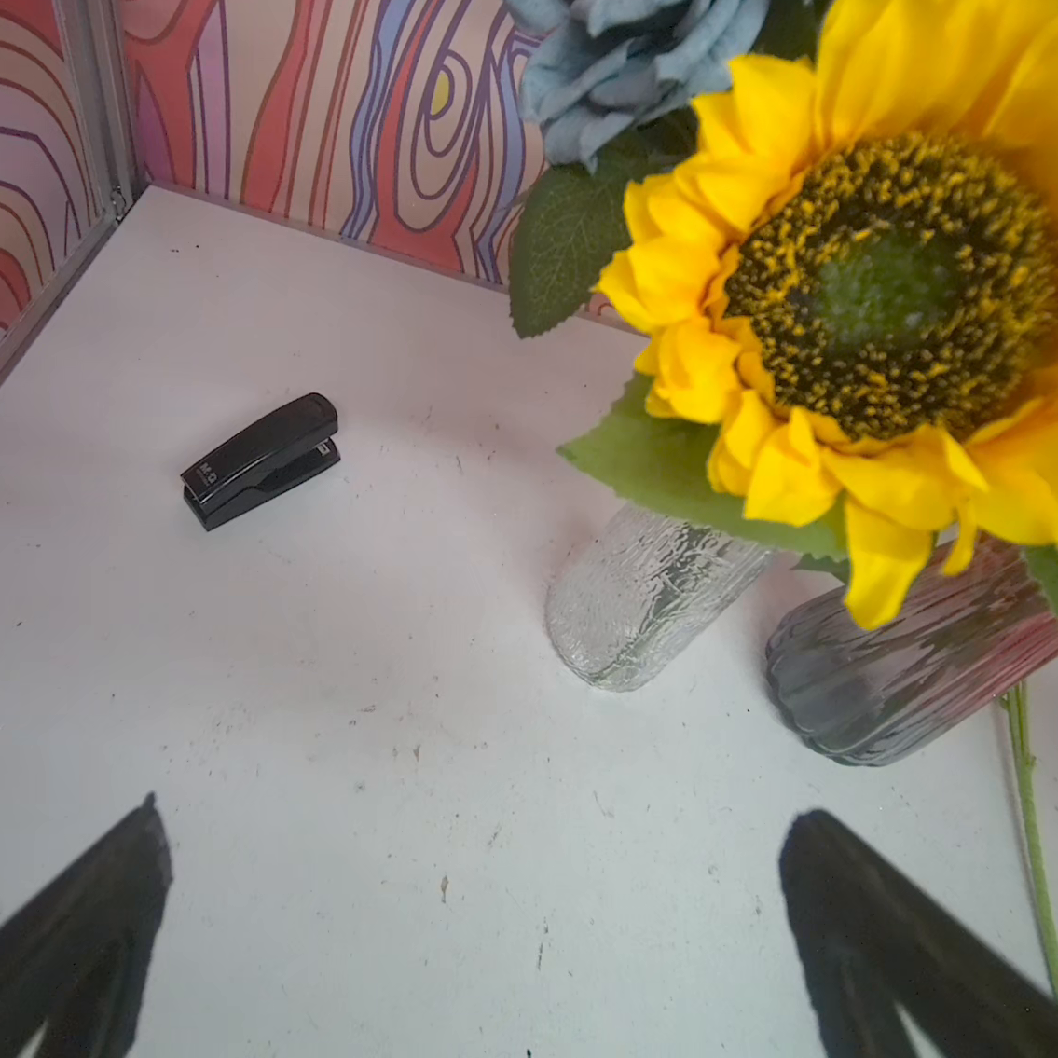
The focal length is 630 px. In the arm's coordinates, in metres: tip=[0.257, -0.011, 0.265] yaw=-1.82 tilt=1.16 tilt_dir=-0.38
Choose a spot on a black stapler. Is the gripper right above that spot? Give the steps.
Black stapler: pixel (263, 459)
Spot straight below the gripper: (314, 961)
Offset right in the picture ≈ -0.070 m
Offset up in the picture ≈ 0.233 m
Picture right, in the arm's axes = (cos(yaw), sin(yaw)) = (cos(-1.82), sin(-1.82)) = (-0.247, -0.969)
Picture up, in the arm's axes = (-sin(yaw), cos(yaw)) = (0.969, -0.247)
Move = offset right × picture right + offset up × picture up = -0.070 × (-0.247, -0.969) + 0.233 × (0.969, -0.247) = (0.243, 0.010) m
Target = tip + move = (0.257, -0.011) + (0.243, 0.010) = (0.500, -0.001) m
Distance to move = √(0.243² + 0.010²) = 0.243 m
Lined up (within 0.02 m)? 0.243 ≥ 0.02, so no
